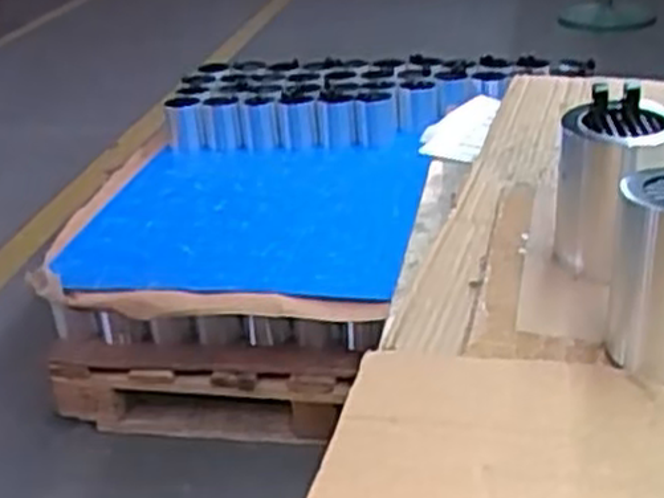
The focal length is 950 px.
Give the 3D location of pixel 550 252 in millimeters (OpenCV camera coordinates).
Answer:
(170, 3, 730)

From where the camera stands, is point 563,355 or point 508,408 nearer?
point 508,408

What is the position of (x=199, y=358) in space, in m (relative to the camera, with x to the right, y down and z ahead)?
(-0.239, 0.197, 1.721)

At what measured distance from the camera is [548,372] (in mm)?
586

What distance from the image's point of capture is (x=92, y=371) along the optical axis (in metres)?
1.766

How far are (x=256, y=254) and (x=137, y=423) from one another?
39.0cm

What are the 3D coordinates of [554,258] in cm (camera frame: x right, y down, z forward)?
(17.1, 0.8, 72.2)

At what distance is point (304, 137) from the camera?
7.610 feet

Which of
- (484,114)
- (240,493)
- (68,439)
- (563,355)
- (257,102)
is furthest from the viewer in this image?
(257,102)

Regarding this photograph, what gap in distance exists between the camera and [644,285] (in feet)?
1.890

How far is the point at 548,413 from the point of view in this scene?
54.2cm

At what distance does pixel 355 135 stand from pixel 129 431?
929mm

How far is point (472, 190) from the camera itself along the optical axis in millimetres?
851

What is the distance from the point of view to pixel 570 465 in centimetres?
49.6

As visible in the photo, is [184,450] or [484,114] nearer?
[484,114]

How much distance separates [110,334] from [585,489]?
4.772 ft

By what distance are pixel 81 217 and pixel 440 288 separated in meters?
1.498

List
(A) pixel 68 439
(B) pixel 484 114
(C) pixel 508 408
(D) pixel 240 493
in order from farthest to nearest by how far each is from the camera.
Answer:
(A) pixel 68 439
(D) pixel 240 493
(B) pixel 484 114
(C) pixel 508 408

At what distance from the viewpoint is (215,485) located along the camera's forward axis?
1618mm

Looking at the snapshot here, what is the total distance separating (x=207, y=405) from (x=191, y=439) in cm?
7.8

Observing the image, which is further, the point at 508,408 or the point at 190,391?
the point at 190,391

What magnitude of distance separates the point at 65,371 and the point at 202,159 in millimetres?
765

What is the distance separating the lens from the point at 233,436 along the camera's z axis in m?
1.760
